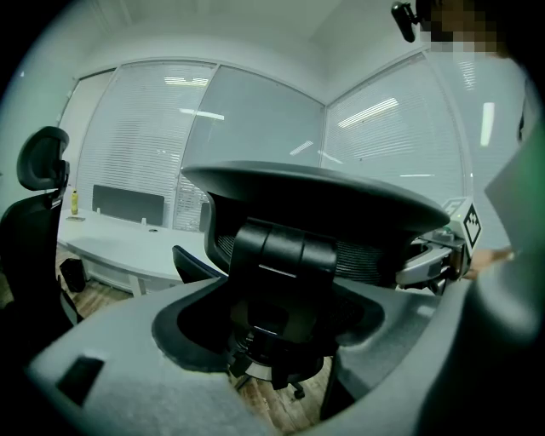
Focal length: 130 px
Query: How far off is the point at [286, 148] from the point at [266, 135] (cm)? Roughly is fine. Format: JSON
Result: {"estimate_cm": 22}
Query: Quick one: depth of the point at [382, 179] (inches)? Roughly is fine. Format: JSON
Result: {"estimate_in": 26}
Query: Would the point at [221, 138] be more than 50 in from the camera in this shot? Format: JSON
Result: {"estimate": false}
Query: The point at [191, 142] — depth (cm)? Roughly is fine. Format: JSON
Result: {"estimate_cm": 84}
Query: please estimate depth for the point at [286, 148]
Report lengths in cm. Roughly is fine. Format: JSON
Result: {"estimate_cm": 112}
